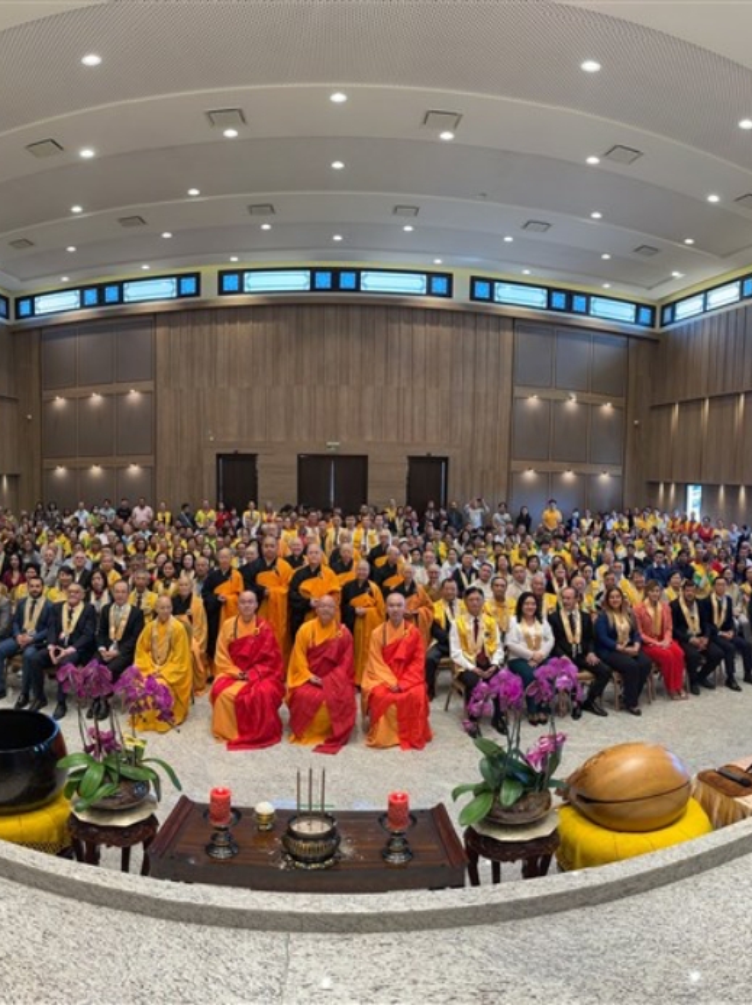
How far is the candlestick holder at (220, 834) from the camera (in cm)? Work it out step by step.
Endpoints: (231, 813), (231, 859)
Real size ≈ 20.5 cm
Apparent size = 859 - 813 = 46 px
Focal length ≈ 720 px
Depth = focal length · real size / apparent size = 720 · 20.5 / 46 = 320.9 cm
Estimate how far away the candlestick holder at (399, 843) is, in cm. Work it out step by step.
Endpoints: (398, 827), (398, 866)
Real size ≈ 16.8 cm
Apparent size = 866 - 827 = 39 px
Depth = focal length · real size / apparent size = 720 · 16.8 / 39 = 310.2 cm
